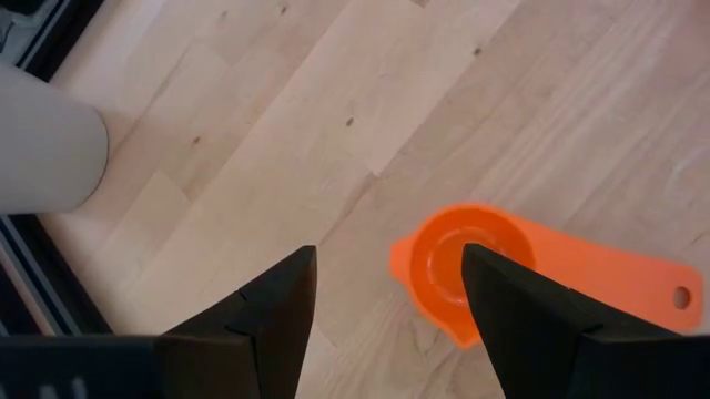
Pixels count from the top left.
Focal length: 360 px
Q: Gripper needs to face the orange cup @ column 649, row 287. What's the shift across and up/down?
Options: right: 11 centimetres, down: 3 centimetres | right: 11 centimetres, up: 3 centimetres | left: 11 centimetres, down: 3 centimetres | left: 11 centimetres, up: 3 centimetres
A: right: 11 centimetres, down: 3 centimetres
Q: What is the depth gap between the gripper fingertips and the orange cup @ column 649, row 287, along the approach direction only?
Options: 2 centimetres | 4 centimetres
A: 4 centimetres
